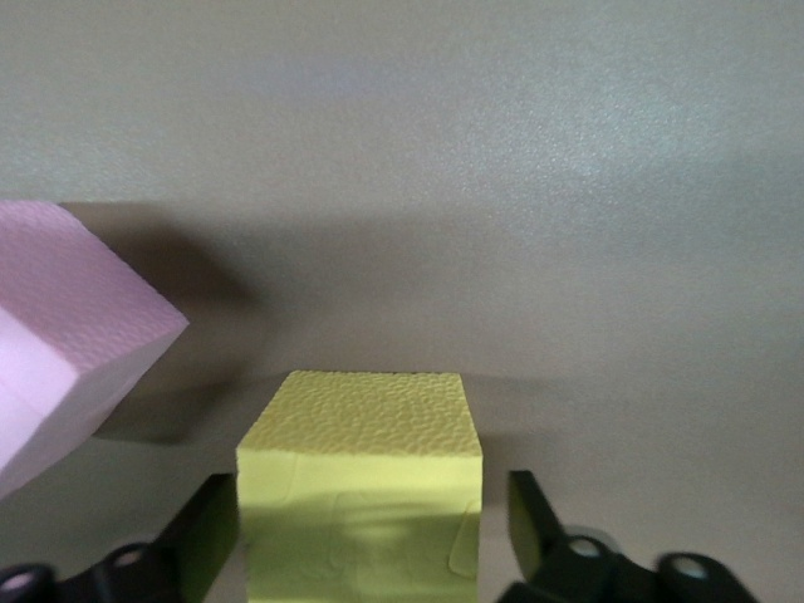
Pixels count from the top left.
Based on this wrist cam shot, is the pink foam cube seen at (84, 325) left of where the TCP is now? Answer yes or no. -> Yes
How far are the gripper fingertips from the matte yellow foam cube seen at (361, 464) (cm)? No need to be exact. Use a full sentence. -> The straight-line distance between the gripper tips and the matte yellow foam cube seen at (361, 464) is 5 cm.
